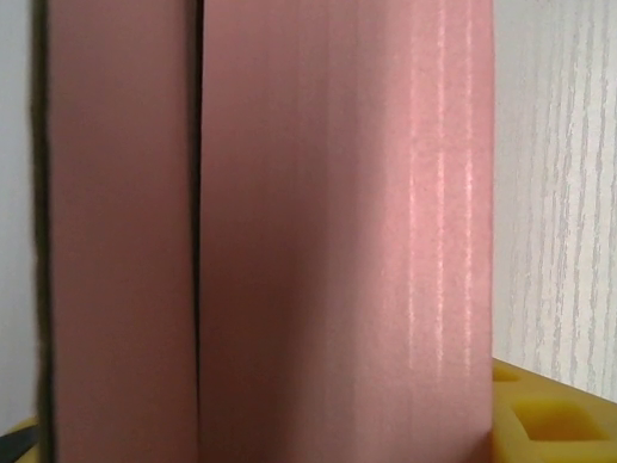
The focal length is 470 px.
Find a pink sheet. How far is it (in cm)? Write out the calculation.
Pixel: (347, 193)
Edge pixels: (202, 202), (491, 203)
Span in the image = sqrt((491 - 202)^2 + (203 - 202)^2) = 289 px
Actual span: about 3.7 cm
Depth = focal length * actual span / span in the image = 470 * 3.7 / 289 = 6.0 cm
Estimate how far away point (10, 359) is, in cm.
18.0
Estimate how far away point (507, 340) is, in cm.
16.4
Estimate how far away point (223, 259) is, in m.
0.059
